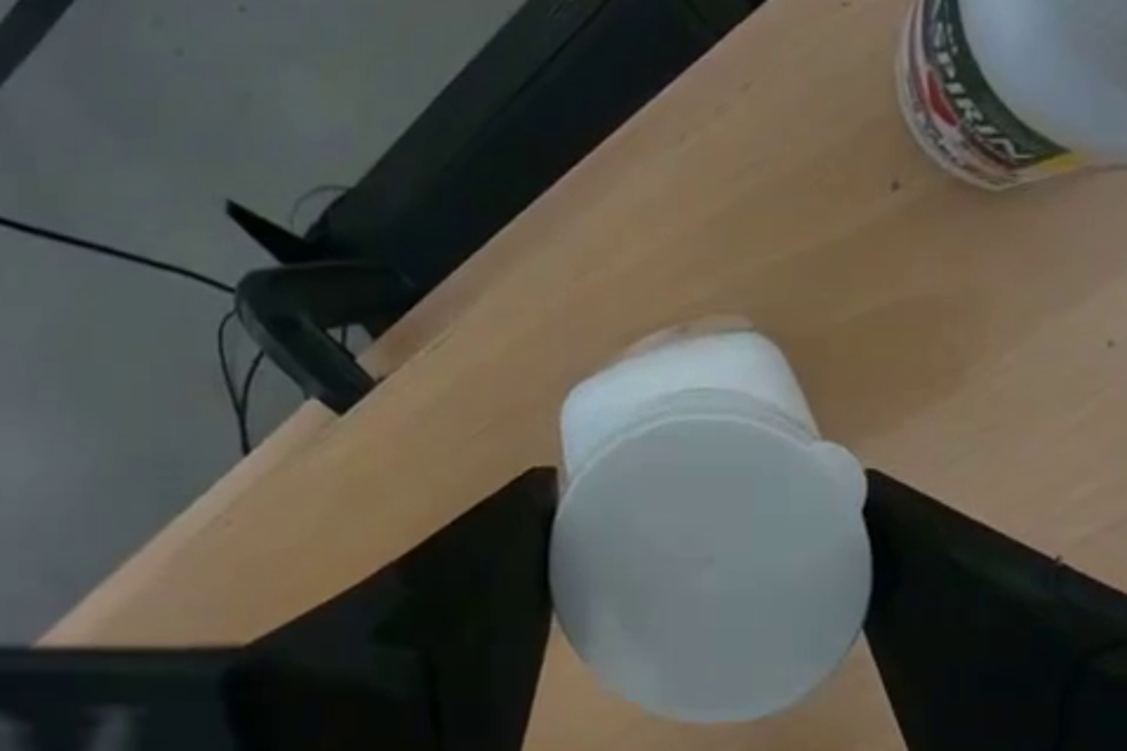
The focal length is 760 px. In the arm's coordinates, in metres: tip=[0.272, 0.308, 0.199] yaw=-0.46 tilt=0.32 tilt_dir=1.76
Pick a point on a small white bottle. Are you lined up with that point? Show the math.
Small white bottle: at (1097, 57)
Where the gripper would land: (715, 511)
Gap right in the picture: about 0.042 m
Gap up in the picture: about 0.055 m
Picture right, in the arm's axes = (cos(yaw), sin(yaw)) = (cos(-0.46), sin(-0.46)) = (0.896, -0.444)
Picture up, in the arm's axes = (-sin(yaw), cos(yaw)) = (0.444, 0.896)
Move = gap right * picture right + gap up * picture up = 0.042 * (0.896, -0.444) + 0.055 * (0.444, 0.896) = (0.062, 0.031) m
New position = tip + move = (0.272, 0.308) + (0.062, 0.031) = (0.334, 0.339) m
Length of the move = sqrt(0.062^2 + 0.031^2) = 0.069 m
Lined up (within 0.02 m)? 0.069 >= 0.02, so no
